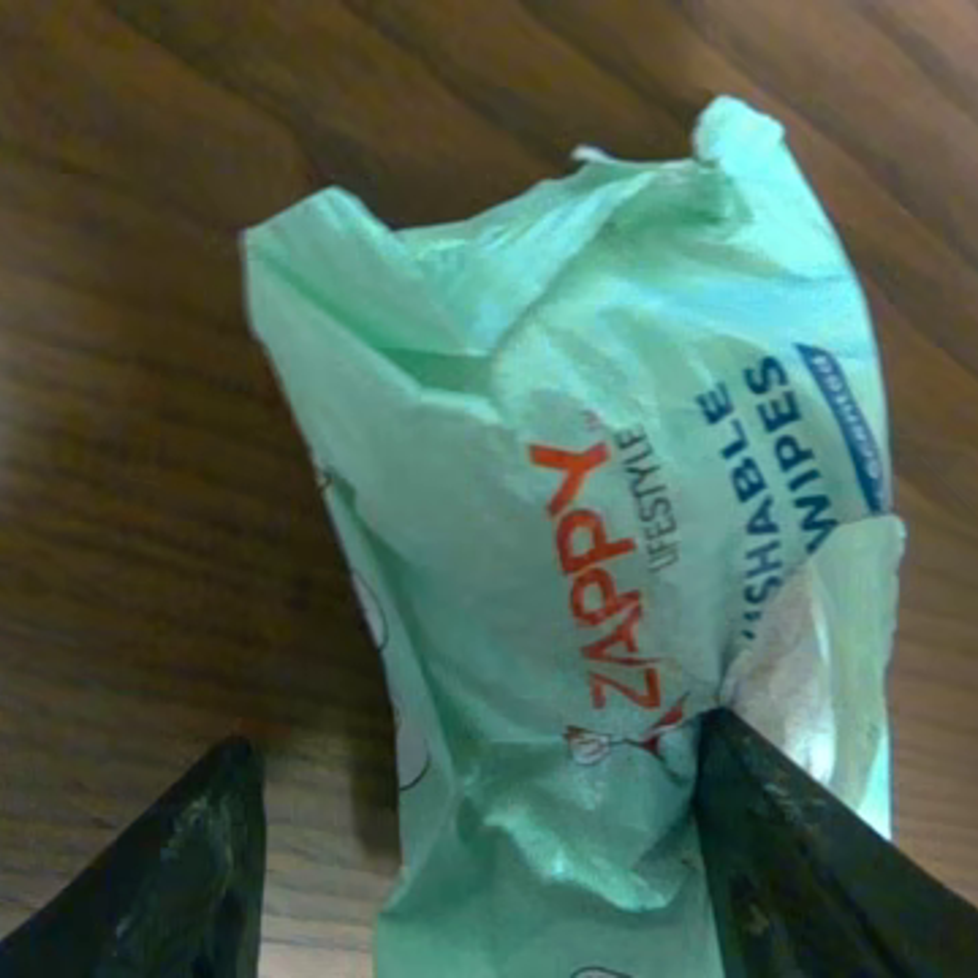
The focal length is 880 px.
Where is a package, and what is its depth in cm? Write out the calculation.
Position in the image: (577, 365)
Endpoints: (365, 606), (891, 504)
Apparent size = sqrt((891 - 365)**2 + (606 - 504)**2) = 536 px
True size ~ 5.8 cm
Distance from the camera = focal length * true size / apparent size = 880 * 5.8 / 536 = 9.5 cm
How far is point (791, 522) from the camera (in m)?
0.094
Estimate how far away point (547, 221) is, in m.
0.094
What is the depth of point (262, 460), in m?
0.097
